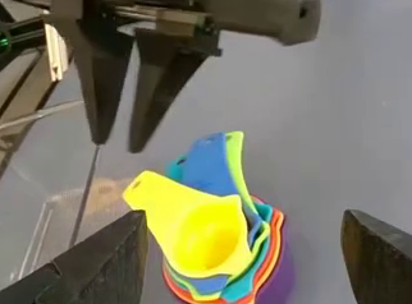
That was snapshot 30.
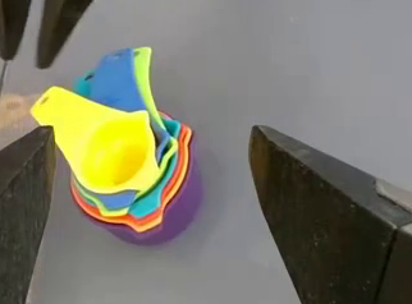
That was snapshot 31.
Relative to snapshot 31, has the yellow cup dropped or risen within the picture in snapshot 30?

dropped

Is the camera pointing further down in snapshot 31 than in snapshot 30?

yes

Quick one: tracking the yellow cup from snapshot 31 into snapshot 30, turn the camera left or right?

right

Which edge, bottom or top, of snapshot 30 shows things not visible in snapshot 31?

top

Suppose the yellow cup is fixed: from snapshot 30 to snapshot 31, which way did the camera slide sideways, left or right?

right

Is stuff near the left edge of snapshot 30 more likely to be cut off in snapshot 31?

yes

